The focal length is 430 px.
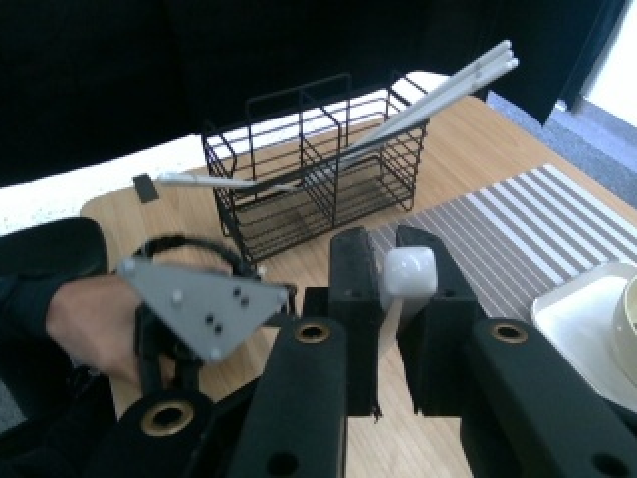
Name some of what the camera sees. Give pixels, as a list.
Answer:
- white-tipped stick (407, 273)

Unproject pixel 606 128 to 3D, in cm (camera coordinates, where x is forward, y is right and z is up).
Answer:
(170.7, 118.8, 45.6)

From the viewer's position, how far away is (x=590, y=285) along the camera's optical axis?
0.43 meters

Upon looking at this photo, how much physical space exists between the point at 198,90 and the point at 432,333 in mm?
1352

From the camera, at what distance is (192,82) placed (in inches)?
49.88

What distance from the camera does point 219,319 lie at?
24.3cm

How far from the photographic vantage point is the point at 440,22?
1.59 meters

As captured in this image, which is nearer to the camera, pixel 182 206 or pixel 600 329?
pixel 600 329

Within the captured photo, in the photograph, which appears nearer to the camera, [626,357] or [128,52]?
[626,357]

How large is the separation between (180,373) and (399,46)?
5.120ft

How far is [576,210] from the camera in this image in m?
0.51

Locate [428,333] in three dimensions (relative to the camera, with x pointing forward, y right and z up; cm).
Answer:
(7.6, 2.0, -1.7)

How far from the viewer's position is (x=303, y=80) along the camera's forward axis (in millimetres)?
1458

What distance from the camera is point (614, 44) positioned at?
5.185 ft

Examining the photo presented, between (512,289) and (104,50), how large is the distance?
1.11 meters

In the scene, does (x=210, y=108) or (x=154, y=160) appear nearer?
(x=210, y=108)

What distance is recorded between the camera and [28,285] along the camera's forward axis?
304 mm

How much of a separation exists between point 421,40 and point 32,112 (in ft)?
4.18
